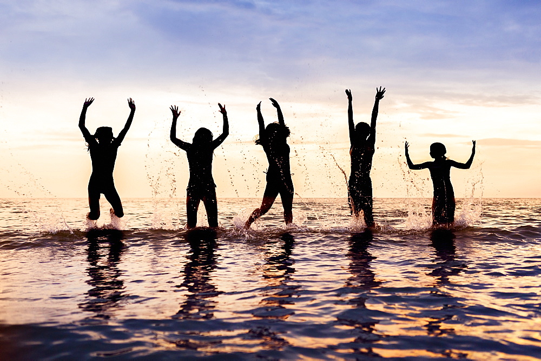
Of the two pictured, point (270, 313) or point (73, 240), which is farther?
point (73, 240)

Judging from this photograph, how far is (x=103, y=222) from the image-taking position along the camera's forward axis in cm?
1560

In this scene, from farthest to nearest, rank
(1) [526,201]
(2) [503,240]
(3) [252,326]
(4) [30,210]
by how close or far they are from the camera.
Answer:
(1) [526,201], (4) [30,210], (2) [503,240], (3) [252,326]

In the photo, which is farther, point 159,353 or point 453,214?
point 453,214

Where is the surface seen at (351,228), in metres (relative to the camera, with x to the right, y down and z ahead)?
(2.07, 1.22, 10.73)

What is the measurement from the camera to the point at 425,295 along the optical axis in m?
4.58

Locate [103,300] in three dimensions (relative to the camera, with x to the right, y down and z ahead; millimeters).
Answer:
(-1771, 1271, 4480)

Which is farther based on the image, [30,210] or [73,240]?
[30,210]

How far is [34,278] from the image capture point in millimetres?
5734

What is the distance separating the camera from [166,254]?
7660 millimetres

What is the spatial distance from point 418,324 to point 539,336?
36.8 inches

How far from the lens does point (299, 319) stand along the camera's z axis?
3.77 m

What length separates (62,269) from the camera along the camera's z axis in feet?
20.5

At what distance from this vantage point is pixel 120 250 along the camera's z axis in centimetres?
822

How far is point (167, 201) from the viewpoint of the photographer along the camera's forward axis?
11.4m

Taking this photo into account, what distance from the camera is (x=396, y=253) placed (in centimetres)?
758

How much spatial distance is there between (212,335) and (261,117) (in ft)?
21.9

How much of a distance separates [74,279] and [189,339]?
2957 millimetres

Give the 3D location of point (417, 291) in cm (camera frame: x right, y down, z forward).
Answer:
(165, 125, 473)

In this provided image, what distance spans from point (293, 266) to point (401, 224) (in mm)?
8019

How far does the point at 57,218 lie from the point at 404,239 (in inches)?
556

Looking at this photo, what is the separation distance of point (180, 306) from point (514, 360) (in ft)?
9.50

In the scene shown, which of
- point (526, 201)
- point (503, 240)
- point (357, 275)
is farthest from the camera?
point (526, 201)
